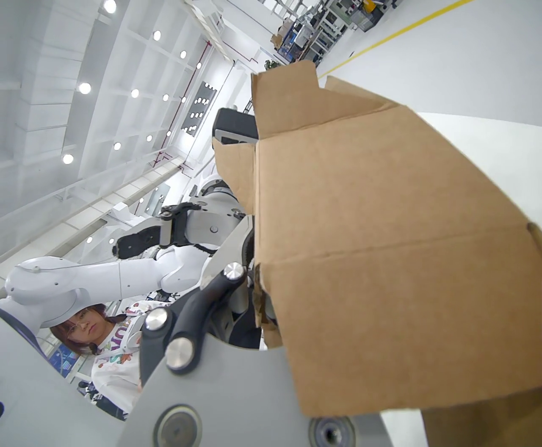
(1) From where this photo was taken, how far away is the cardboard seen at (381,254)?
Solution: About 6.4 cm from the camera.
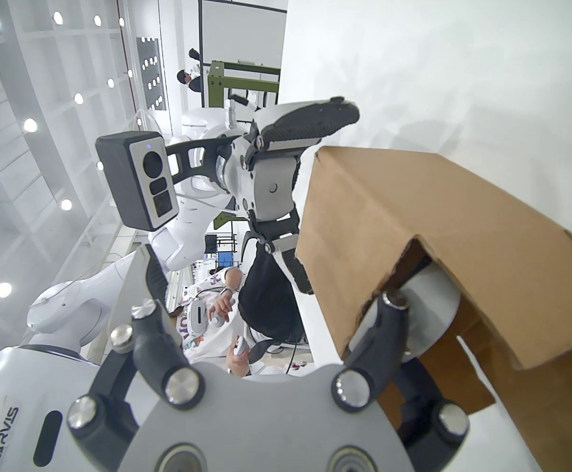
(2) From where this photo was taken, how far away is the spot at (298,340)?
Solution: About 86.6 cm from the camera.
